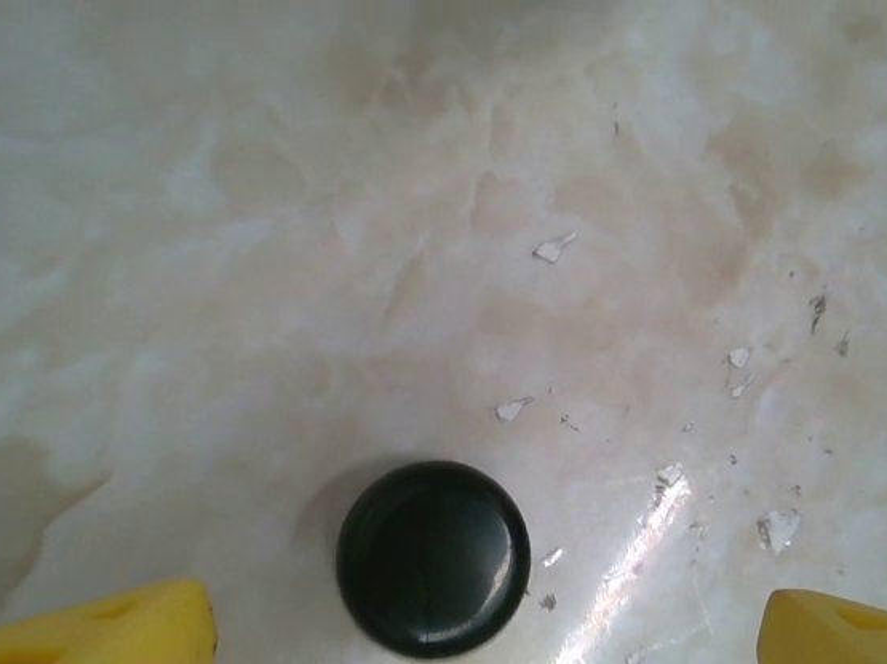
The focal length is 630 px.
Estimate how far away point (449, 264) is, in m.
0.185
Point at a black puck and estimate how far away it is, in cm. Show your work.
Location: (433, 559)
Edges: (433, 460), (433, 658)
Size in pixels = 658 − 460 = 198 px
Real size ≈ 4.8 cm
Depth = focal length × real size / size in pixels = 630 × 4.8 / 198 = 15.3 cm
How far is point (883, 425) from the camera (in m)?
0.219
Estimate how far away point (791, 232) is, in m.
0.222
